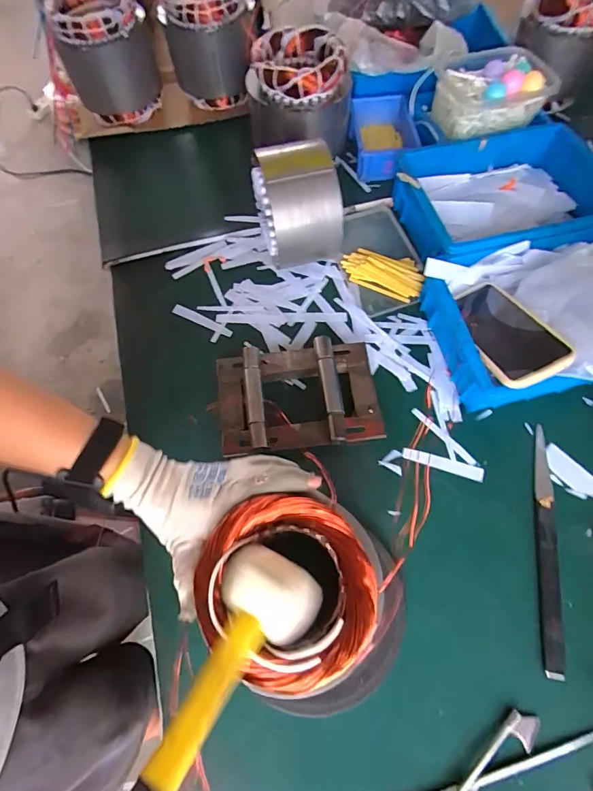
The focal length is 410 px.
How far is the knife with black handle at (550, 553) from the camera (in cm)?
46.7
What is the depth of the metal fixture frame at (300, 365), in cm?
51.9
